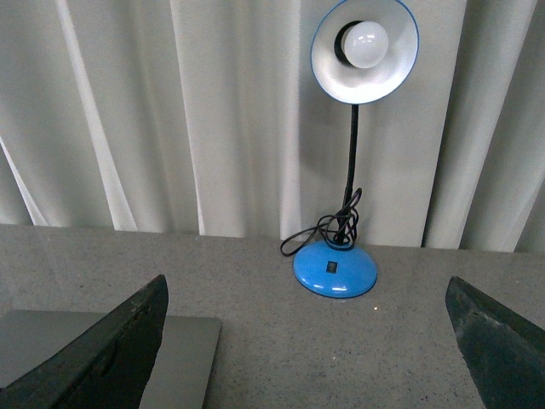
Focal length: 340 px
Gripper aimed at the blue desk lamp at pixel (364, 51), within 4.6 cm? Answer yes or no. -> no
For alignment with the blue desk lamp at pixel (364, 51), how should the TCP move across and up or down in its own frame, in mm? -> 91 to the right / 34 up
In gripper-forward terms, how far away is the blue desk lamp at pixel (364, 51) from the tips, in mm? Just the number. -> 331
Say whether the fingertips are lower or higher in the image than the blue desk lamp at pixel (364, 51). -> lower
